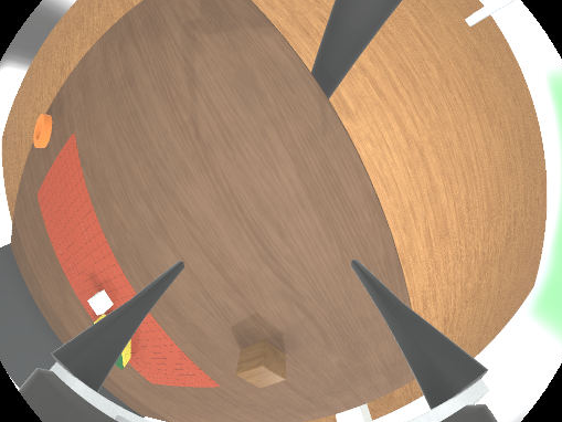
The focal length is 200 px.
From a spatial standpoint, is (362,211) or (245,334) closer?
(362,211)

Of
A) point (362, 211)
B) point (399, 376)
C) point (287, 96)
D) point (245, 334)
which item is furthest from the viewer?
point (399, 376)

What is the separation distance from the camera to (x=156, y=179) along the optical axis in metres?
0.171

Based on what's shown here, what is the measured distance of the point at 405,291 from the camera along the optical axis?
0.198 m

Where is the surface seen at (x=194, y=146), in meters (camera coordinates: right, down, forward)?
(-0.080, -0.060, 0.166)

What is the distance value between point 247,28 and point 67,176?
312mm

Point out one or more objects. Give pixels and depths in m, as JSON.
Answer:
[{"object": "cube", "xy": [262, 365], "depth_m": 0.169}]

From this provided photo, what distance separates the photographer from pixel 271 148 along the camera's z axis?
16.7 cm

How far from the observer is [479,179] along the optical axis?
1.075 metres

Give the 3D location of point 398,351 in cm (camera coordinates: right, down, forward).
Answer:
(18.9, 22.8, 22.5)

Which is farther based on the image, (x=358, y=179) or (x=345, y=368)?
(x=345, y=368)

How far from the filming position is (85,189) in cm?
17.1

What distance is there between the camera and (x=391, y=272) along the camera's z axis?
0.631ft

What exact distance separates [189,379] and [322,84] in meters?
0.735

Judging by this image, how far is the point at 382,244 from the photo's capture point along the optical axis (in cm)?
18.5

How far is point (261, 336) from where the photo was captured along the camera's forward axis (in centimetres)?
20.9

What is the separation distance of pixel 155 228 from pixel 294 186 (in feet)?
0.496

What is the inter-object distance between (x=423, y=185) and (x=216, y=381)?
1447 mm
